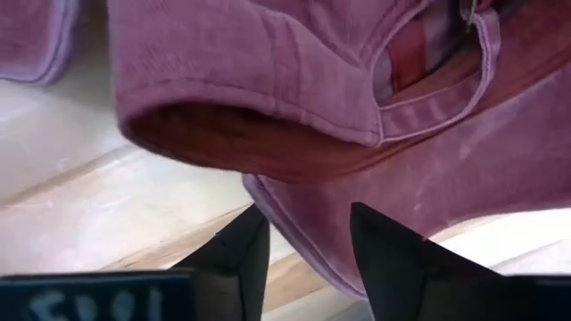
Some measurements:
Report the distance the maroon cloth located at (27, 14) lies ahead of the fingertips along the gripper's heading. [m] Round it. The maroon cloth located at (27, 14): 0.01 m.
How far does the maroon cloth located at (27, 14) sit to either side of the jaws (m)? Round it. Around 0.10 m to the left.
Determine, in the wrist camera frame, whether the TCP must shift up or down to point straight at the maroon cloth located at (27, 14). The gripper should go up.
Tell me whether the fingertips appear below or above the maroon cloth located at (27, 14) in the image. The fingertips appear below the maroon cloth located at (27, 14) in the image.
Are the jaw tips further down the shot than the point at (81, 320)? No.
